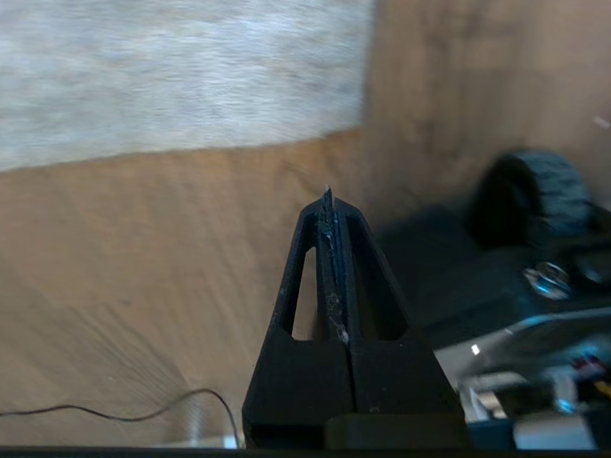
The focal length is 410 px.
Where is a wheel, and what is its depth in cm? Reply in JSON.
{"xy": [533, 199], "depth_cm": 46.4}
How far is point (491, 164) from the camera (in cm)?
55.1
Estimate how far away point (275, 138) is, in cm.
45.7
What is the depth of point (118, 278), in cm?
62.6
